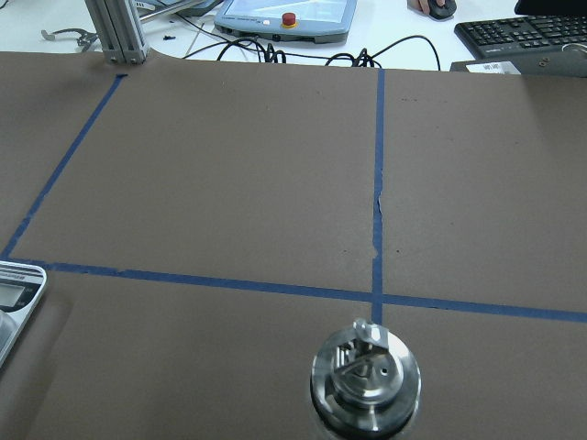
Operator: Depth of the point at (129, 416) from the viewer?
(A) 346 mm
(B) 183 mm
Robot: (A)
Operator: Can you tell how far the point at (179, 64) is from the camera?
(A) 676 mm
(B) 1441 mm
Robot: (A)
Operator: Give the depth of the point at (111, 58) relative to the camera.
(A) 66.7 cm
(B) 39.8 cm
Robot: (A)
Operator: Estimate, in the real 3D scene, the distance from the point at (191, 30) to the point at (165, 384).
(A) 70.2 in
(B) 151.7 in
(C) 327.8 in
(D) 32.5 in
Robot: (D)
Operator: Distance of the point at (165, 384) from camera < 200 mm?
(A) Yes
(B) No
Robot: (B)
